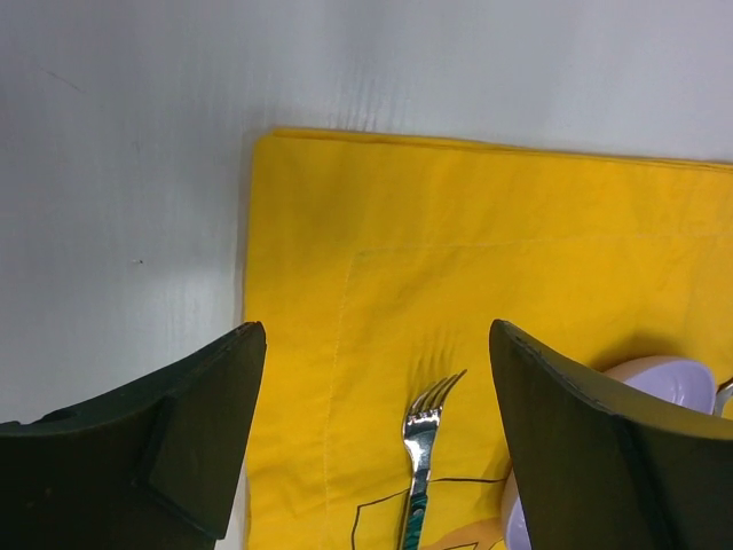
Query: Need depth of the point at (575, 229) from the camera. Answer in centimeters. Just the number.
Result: 23.4
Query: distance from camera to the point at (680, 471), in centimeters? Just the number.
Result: 5.4
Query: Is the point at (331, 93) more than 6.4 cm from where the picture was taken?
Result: yes
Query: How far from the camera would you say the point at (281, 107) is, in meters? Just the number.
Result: 0.152
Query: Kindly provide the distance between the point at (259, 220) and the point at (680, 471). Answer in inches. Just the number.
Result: 5.6
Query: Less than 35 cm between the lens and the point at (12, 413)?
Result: yes
